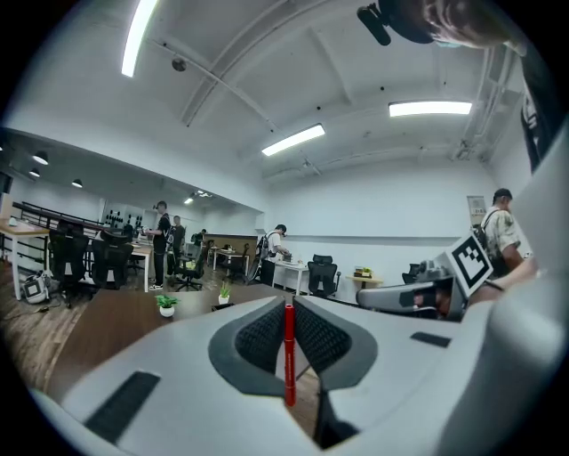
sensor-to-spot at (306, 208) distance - 3.3 m
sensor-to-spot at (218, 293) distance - 0.8 m
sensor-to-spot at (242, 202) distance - 3.4 m
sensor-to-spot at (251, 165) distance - 3.6 m
